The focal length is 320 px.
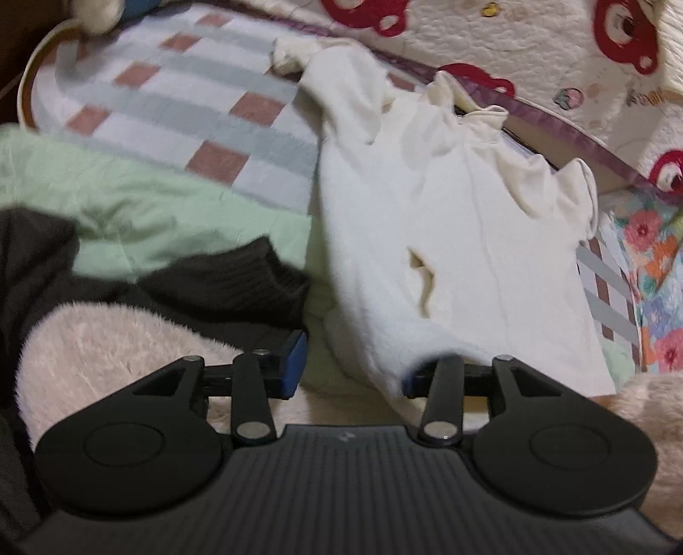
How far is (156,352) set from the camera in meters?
0.148

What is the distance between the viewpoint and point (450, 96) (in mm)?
538

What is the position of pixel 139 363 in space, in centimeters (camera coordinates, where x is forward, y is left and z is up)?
(13.5, 10.5, -5.0)

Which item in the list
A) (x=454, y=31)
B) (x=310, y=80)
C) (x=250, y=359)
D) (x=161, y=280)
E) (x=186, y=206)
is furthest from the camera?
(x=454, y=31)

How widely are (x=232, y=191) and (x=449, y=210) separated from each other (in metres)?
0.305

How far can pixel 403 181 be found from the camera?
1.444 ft

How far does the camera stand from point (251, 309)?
0.279 metres

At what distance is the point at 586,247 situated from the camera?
0.628 m

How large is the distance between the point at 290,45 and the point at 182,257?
0.498m

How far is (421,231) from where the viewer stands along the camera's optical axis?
0.411 m

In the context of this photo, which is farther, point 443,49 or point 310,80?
point 443,49

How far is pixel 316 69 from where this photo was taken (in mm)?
441

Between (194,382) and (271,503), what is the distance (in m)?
0.048

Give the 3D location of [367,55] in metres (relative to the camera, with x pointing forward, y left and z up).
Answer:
(0.490, -0.042, 0.379)

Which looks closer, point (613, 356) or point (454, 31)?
point (613, 356)

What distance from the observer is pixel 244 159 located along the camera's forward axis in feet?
1.271

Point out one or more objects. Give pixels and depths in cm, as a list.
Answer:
- dark knit garment [179, 290]: 26.0 cm
- checked sheet [192, 106]: 39.6 cm
- white fleecy garment [448, 238]: 42.7 cm

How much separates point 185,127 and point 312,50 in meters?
0.284
